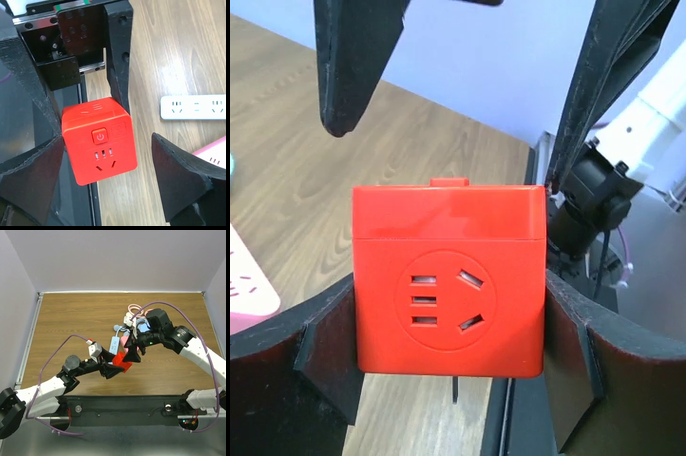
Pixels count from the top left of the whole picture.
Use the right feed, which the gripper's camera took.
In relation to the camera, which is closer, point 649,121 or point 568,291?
point 568,291

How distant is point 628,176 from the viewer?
0.389 metres

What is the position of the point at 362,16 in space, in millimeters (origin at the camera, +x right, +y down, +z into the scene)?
(-31, -70, 124)

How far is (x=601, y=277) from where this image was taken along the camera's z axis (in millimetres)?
481

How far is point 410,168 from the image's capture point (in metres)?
0.531

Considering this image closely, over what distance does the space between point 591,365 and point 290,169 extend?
448mm

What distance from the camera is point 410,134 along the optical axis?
59.7cm

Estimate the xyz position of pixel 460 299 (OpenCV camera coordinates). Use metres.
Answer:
(0.001, 0.022, 0.113)

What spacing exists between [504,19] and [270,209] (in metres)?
0.497

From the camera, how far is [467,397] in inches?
12.72

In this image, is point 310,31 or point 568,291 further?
point 310,31

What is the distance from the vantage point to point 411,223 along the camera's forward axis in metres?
0.113

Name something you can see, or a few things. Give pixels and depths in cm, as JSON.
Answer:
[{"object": "red socket cube", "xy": [448, 275], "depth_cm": 11.2}]

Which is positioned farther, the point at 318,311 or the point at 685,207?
the point at 685,207

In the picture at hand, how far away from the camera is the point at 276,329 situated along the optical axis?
85 mm

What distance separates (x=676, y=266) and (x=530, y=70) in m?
0.421

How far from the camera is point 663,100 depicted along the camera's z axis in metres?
0.363

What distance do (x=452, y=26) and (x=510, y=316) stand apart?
0.664 m
